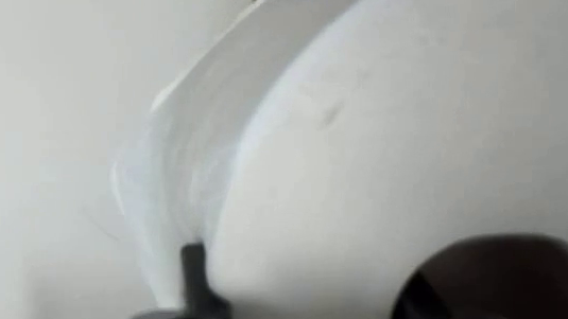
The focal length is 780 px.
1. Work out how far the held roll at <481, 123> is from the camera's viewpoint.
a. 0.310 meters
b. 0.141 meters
b. 0.141 meters
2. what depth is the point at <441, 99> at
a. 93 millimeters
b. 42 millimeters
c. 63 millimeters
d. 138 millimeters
d. 138 millimeters
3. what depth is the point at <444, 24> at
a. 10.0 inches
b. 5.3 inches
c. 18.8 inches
b. 5.3 inches
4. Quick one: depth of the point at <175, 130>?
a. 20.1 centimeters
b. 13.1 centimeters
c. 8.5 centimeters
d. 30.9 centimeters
a. 20.1 centimeters
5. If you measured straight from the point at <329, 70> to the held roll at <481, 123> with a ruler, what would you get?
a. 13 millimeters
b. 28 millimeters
b. 28 millimeters
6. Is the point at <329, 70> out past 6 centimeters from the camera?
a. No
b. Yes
b. Yes
